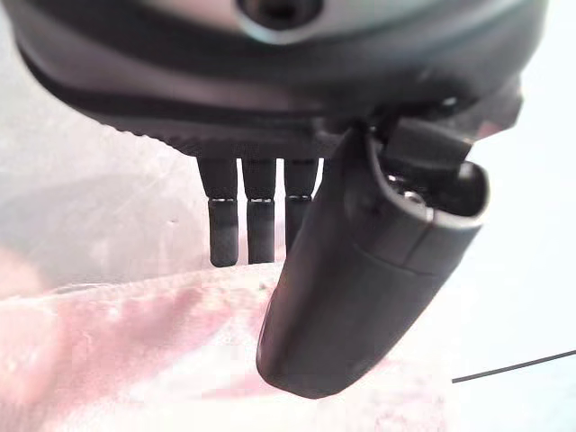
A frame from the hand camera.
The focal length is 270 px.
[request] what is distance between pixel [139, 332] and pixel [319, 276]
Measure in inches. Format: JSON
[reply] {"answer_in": 8.7}
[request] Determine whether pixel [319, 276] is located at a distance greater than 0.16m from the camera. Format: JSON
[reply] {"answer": false}
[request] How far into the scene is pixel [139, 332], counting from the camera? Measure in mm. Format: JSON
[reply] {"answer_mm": 228}
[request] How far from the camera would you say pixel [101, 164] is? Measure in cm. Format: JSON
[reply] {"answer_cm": 30.4}
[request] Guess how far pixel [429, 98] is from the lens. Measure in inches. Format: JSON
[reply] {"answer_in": 1.9}
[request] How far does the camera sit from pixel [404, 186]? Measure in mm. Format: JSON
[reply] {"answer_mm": 58}
